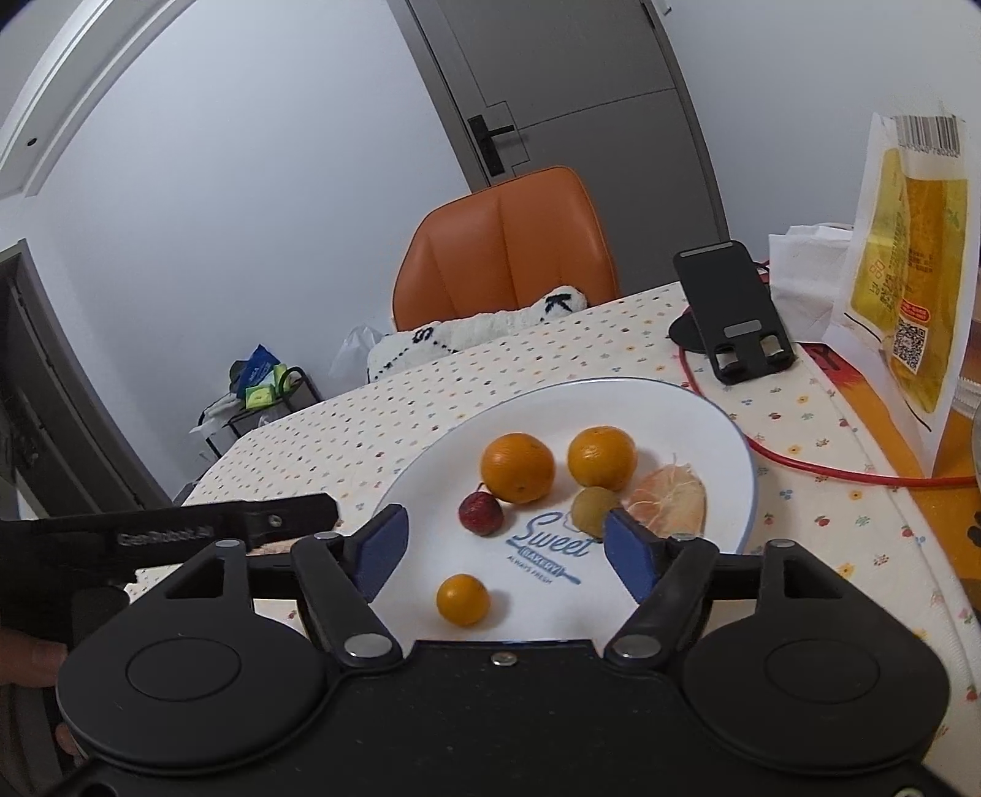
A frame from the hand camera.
### what's the real distance the little orange kumquat at (463, 598) to the small dark red berry at (480, 511)
Use cm. Use a full sentence.
A straight line from the little orange kumquat to the small dark red berry would be 6.0 cm long.

### Do you know how wide the small dark red berry is? Use cm. Use a full sentence.
Width-wise, the small dark red berry comes in at 2.7 cm.

### Camera distance of the small dark red berry? Use cm. Use a full sentence.
The photo places the small dark red berry at a depth of 25.4 cm.

### How far away from the viewer does the small yellow-green fruit sit? Use cm. Use a full sentence.
Along the camera's viewing axis, the small yellow-green fruit is 21.7 cm out.

